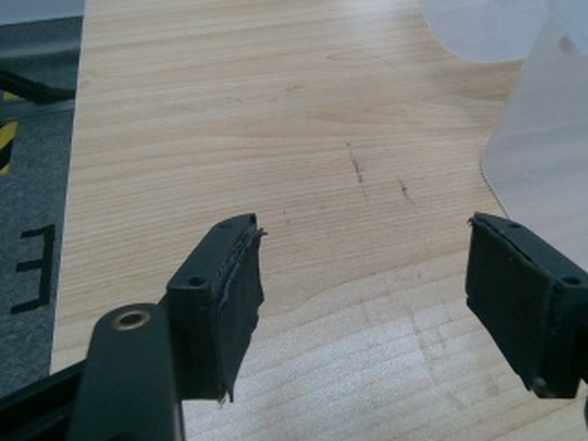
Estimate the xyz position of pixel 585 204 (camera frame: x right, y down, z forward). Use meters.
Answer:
(0.118, -0.006, 0.152)

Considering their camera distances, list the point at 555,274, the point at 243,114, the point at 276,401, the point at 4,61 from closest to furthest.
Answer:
1. the point at 555,274
2. the point at 276,401
3. the point at 243,114
4. the point at 4,61

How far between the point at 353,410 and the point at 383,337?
3.2 cm

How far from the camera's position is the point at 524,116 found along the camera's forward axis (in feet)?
0.572

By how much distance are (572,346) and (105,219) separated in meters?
0.198

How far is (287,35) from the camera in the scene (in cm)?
28.6

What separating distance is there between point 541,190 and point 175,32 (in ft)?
0.850

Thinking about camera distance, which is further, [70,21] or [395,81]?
[70,21]

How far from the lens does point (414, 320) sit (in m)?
0.170

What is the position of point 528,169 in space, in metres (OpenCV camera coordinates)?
(0.110, -0.024, 0.179)

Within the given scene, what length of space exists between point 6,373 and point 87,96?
0.715m

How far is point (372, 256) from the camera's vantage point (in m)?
0.188

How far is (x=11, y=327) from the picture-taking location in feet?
2.595

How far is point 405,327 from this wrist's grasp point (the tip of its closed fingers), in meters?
0.075

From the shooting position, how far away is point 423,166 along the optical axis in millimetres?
218

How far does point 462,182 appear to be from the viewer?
0.210m

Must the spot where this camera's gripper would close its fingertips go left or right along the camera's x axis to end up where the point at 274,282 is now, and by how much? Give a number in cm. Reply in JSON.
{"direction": "left", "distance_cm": 2.7}

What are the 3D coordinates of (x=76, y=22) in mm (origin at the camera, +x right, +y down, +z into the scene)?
(-659, -602, 1257)

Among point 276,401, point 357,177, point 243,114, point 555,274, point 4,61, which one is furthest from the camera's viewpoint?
point 4,61

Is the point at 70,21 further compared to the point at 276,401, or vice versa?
the point at 70,21

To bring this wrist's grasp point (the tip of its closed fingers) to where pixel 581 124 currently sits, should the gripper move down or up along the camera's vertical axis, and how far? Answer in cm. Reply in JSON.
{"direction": "up", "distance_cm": 4.4}

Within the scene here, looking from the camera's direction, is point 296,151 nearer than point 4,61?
Yes

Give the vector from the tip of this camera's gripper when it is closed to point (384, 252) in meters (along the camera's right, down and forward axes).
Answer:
(0.026, 0.008, 0.077)

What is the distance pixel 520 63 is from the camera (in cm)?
26.5

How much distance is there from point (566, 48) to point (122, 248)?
0.206m

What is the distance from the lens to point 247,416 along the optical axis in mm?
153

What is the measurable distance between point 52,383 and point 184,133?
188mm
